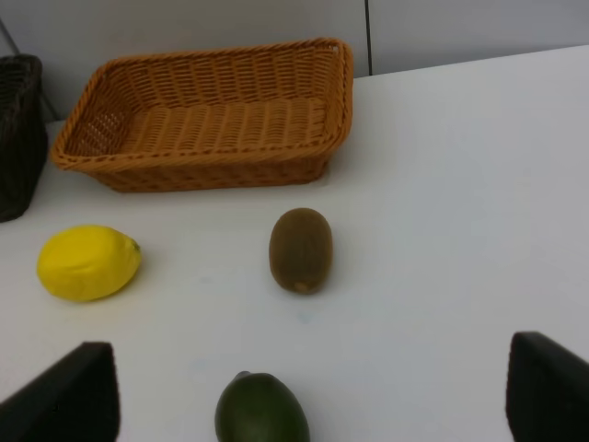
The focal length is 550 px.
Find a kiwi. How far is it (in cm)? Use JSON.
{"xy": [300, 250], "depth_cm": 44.4}
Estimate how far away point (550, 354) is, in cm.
10.3
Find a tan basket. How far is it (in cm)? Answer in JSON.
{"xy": [212, 115], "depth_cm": 65.9}
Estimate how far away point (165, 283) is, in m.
0.493
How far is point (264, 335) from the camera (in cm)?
44.0
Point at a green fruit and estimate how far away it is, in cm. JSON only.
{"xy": [262, 409], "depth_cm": 34.4}
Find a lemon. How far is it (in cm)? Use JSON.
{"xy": [87, 263], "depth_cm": 45.0}
